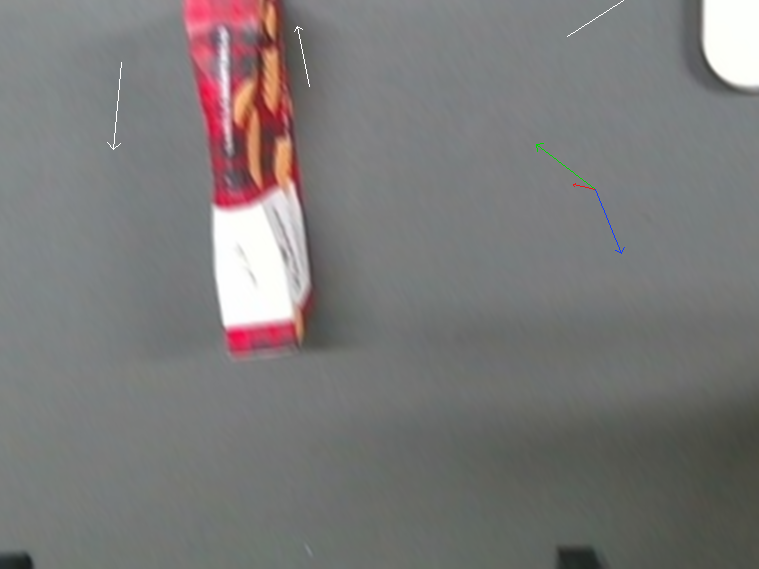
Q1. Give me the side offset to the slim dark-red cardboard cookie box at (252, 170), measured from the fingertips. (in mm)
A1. left 45 mm

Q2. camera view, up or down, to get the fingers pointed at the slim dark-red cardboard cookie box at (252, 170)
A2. up

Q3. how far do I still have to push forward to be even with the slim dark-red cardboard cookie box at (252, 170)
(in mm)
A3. approximately 367 mm

